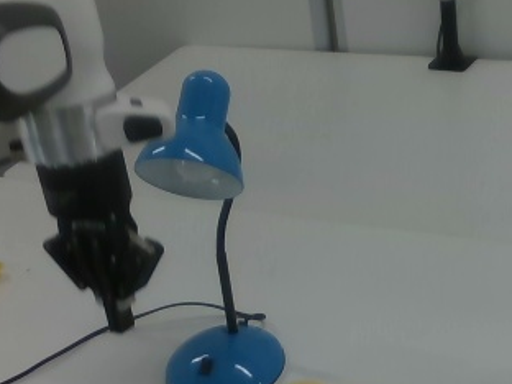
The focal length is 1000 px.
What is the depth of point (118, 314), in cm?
92.8
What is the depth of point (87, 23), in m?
0.81
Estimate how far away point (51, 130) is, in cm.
81.6
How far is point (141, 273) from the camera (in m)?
0.88
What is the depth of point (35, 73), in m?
0.74
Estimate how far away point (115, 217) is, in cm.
86.9
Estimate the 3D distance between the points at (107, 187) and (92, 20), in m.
0.14
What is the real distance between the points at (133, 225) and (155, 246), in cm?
2.7
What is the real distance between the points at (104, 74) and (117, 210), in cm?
11.7
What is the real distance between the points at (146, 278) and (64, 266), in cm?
8.4
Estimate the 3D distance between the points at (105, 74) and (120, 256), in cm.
16.2
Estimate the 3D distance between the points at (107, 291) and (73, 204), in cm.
9.9
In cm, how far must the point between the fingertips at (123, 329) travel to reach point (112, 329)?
1.3
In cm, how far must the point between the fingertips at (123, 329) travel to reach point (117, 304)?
3.3
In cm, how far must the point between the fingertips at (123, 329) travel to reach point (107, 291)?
4.9
